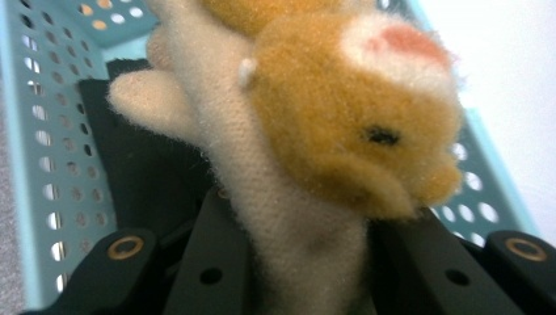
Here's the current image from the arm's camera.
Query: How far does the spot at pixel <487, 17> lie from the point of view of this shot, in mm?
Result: 224
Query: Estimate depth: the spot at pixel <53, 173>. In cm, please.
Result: 15.0
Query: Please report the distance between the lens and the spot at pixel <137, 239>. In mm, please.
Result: 64
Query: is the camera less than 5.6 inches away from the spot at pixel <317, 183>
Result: yes
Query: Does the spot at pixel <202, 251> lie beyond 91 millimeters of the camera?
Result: no
